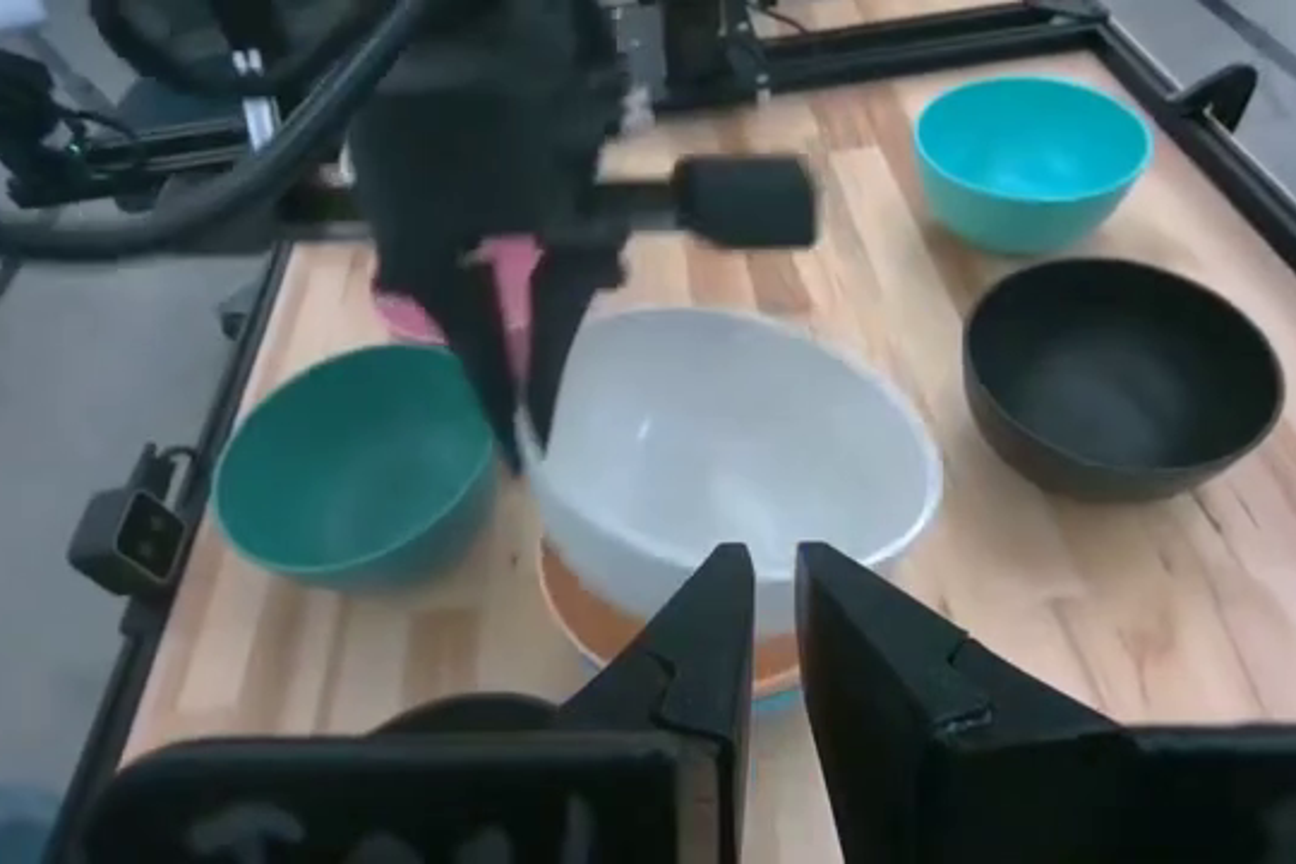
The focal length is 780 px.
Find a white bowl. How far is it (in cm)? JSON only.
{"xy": [730, 469], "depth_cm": 32.2}
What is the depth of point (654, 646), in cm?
7.4
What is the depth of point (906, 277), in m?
0.552
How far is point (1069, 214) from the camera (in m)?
0.484
